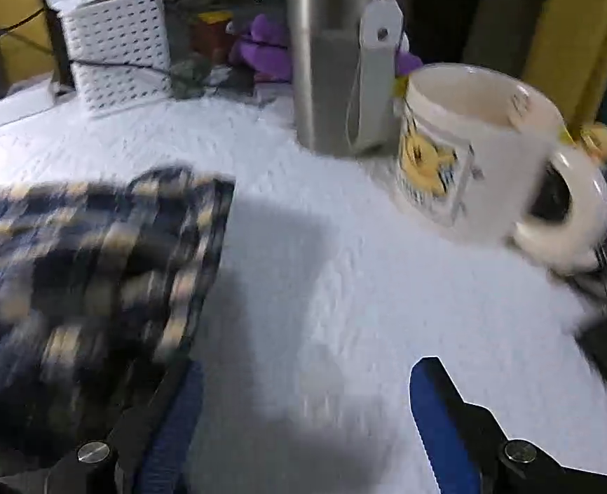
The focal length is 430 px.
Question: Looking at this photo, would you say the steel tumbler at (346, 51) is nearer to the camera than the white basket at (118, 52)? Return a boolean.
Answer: true

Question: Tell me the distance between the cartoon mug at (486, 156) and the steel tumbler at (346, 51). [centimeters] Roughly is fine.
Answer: About 11 centimeters.

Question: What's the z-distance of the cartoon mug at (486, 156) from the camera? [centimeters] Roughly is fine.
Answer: Close to 21 centimeters.

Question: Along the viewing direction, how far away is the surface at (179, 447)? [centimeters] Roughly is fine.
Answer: Maybe 9 centimeters.

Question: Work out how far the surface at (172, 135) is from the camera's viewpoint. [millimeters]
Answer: 344 millimeters from the camera.

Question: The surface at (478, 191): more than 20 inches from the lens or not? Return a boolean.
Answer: false

